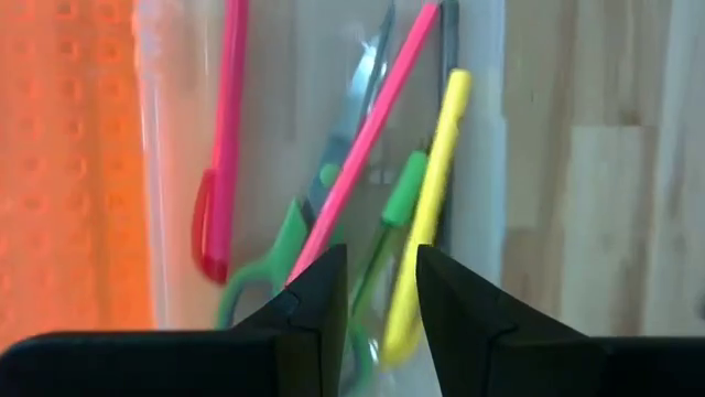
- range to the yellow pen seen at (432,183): 154 millimeters.
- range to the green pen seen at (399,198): 156 millimeters.
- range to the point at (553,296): 178 millimeters.
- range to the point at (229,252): 164 millimeters.
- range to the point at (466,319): 69 millimeters.
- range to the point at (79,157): 157 millimeters.
